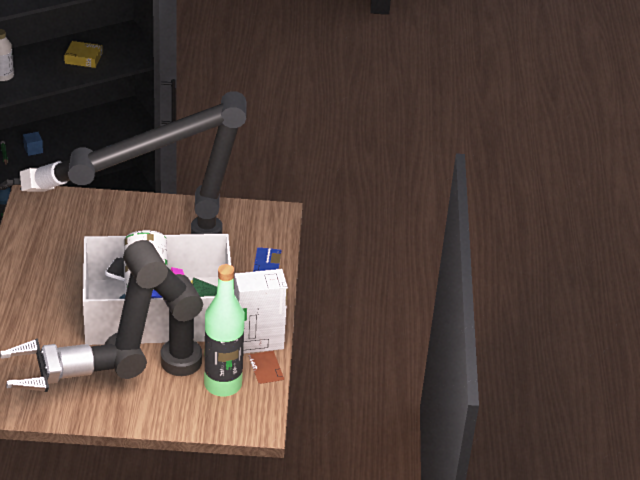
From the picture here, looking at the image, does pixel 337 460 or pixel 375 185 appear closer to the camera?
pixel 337 460

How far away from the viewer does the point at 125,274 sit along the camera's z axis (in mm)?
3147

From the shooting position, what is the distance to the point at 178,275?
304.3cm

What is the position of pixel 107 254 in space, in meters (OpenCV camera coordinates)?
(-0.447, 0.031, 3.285)

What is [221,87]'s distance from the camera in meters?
5.048

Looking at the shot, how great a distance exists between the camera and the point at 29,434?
2.997 metres

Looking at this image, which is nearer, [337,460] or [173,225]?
[173,225]

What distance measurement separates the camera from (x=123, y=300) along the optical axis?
10.207 feet

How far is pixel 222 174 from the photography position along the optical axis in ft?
10.949

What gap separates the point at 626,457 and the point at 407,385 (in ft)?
1.919

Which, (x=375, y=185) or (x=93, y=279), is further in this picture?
(x=375, y=185)

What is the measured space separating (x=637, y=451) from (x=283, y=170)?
1423 millimetres

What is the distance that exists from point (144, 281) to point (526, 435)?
1.398m

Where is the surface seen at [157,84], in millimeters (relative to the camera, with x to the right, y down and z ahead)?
(-393, -377, 3778)

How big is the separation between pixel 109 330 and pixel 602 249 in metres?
1.860

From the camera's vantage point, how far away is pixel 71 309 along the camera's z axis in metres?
3.257

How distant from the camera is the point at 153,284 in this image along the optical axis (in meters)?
2.935

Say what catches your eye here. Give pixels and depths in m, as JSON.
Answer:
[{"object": "bottle", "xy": [224, 338], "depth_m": 2.988}, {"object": "card", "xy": [267, 259], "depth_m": 3.414}]
